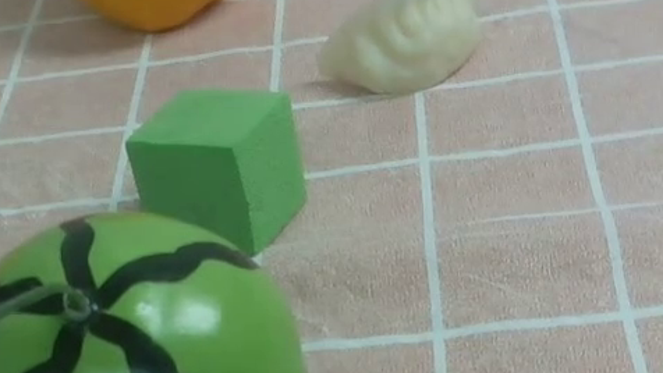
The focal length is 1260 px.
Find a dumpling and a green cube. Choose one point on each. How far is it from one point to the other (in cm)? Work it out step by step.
Dumpling: pixel (400, 45), depth ~ 40.2 cm
Green cube: pixel (215, 149), depth ~ 33.5 cm
Offset in the image plane ~ 6.9 cm
Depth offset = 40.2 - 33.5 = 6.7 cm
Straight-line distance = sqrt(offset in the image plane**2 + depth offset**2) = sqrt(6.9**2 + 6.7**2) = 9.6 cm
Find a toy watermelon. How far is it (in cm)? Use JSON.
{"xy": [121, 369], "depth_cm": 23.2}
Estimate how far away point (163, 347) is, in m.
0.235
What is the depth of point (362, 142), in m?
0.394
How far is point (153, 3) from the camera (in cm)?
44.8
